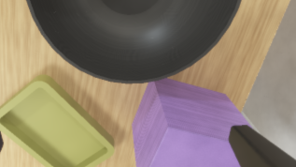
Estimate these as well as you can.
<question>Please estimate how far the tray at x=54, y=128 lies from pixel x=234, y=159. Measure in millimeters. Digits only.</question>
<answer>202</answer>
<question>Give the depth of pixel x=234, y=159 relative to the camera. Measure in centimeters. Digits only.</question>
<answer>22.4</answer>
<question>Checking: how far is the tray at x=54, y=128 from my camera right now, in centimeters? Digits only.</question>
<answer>30.0</answer>
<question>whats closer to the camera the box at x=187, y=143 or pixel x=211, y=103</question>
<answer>box at x=187, y=143</answer>
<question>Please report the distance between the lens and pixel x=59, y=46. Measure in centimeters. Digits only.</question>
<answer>20.1</answer>
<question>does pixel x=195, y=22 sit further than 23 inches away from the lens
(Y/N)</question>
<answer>N.</answer>
